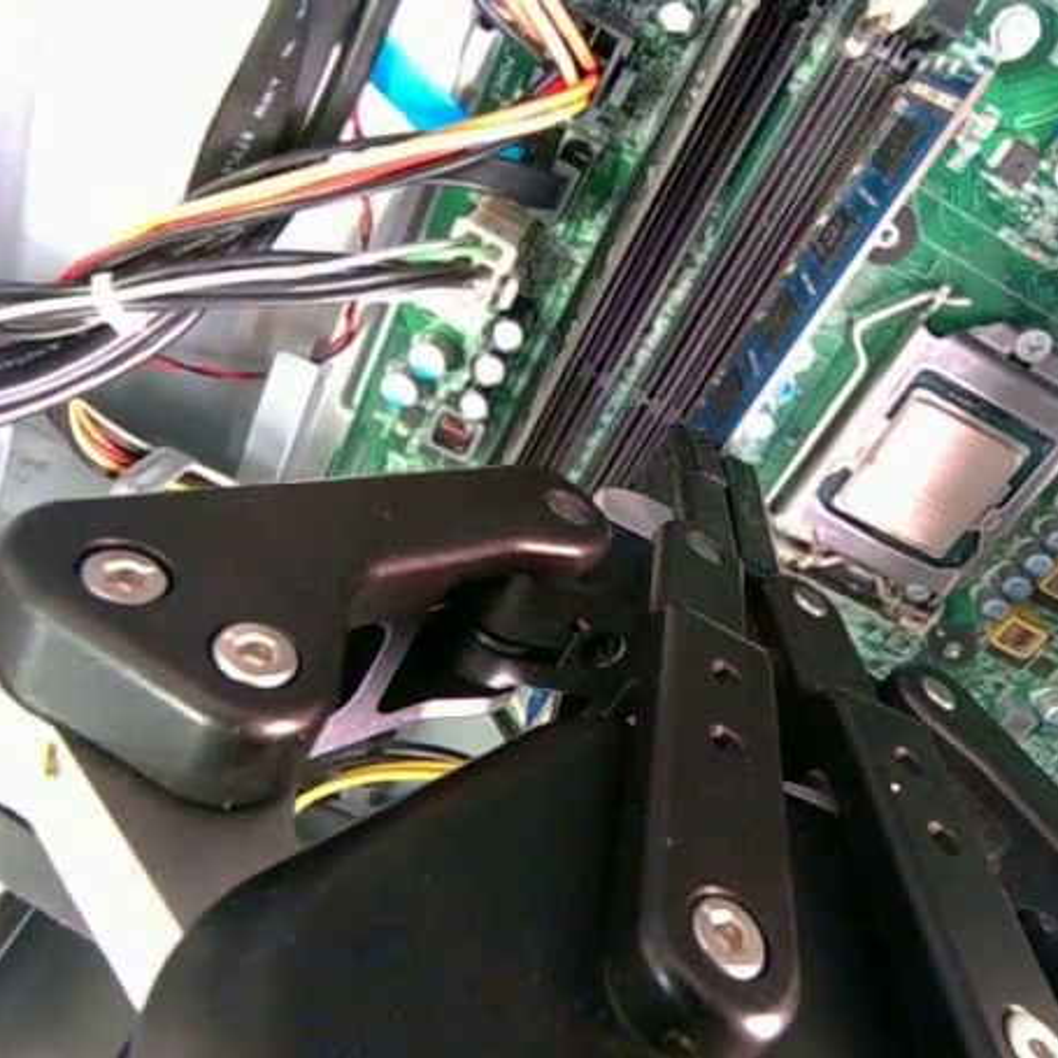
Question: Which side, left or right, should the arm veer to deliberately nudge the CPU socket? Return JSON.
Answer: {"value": "right"}

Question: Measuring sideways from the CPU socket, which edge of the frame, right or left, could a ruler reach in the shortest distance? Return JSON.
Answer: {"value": "right"}

